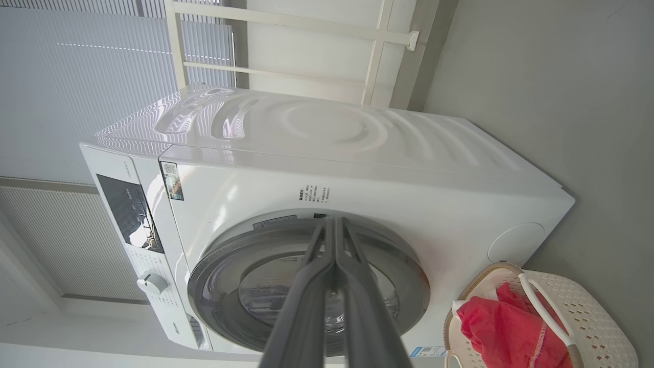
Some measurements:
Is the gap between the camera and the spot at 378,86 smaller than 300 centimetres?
yes

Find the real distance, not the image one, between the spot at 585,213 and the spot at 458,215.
My estimate is 24.0 centimetres.

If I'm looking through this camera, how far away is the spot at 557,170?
About 50.0 centimetres from the camera.

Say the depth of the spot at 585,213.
The depth is 43.8 centimetres.

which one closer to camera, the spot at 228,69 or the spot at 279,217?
The spot at 279,217 is closer to the camera.

